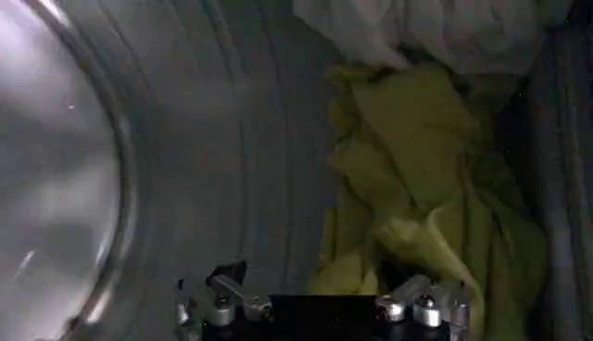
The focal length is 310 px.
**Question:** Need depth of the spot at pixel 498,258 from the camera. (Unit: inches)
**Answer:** 7.7

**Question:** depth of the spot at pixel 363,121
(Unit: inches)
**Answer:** 10.2

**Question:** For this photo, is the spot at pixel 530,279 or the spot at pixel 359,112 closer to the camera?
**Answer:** spot at pixel 530,279

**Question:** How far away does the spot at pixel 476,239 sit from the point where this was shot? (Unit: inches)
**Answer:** 7.6

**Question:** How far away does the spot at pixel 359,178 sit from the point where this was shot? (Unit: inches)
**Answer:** 10.6

